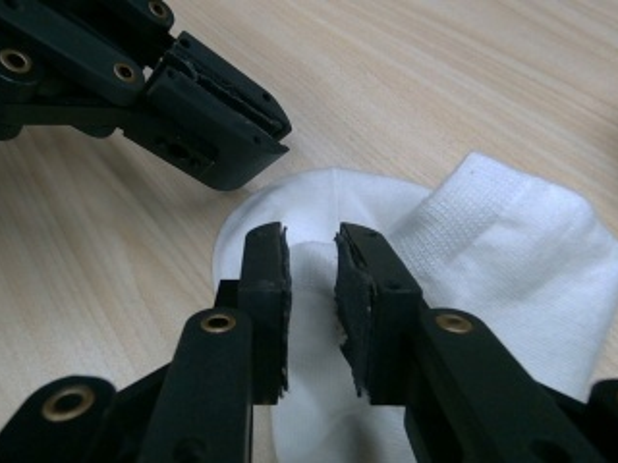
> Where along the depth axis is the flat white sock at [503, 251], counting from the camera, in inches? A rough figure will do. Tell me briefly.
Roughly 4 inches.
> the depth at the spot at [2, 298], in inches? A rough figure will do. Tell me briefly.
That's 5 inches.
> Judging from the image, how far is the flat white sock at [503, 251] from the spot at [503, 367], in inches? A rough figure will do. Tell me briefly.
It's about 2 inches.
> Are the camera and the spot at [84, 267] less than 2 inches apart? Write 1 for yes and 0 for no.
0
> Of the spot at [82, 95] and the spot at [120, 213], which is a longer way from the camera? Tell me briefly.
The spot at [120, 213] sits farther back.
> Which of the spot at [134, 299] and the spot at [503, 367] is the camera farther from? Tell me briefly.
I think the spot at [134, 299].
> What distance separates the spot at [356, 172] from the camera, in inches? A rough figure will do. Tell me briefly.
Estimated at 6 inches.
